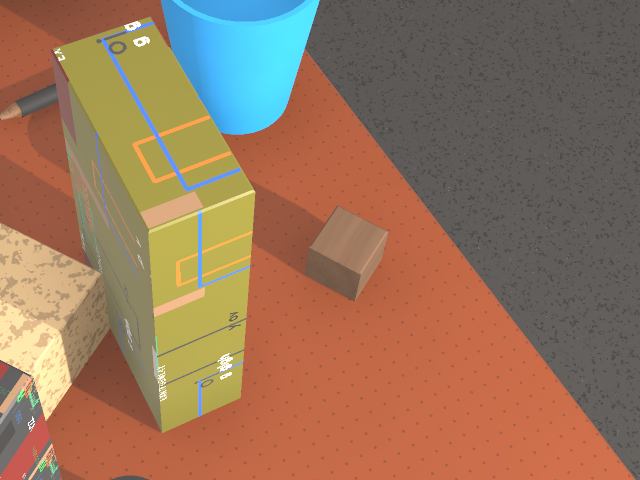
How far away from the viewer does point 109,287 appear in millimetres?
549

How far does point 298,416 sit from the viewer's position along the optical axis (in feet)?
1.914

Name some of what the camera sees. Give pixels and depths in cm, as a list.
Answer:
- cube (345, 253): 59.9 cm

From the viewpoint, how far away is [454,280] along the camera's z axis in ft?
2.070

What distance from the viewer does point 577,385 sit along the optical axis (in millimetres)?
1357

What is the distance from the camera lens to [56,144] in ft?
2.147

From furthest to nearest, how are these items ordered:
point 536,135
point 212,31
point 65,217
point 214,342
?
point 536,135, point 65,217, point 212,31, point 214,342

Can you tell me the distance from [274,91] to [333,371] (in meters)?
0.154

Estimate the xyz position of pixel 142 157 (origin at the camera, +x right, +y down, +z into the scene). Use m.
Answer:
(-0.064, -0.030, 0.433)

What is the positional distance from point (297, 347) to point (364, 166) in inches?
4.68

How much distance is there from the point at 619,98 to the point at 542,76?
0.345ft

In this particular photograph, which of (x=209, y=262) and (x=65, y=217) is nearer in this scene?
(x=209, y=262)

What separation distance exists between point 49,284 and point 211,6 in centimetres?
20.2

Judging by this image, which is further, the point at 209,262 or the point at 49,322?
the point at 49,322

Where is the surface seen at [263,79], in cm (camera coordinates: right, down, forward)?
(-2.9, -8.3, 62.1)

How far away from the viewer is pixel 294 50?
0.614 m

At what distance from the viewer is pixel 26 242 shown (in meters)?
0.555

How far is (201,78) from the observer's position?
62.4 centimetres
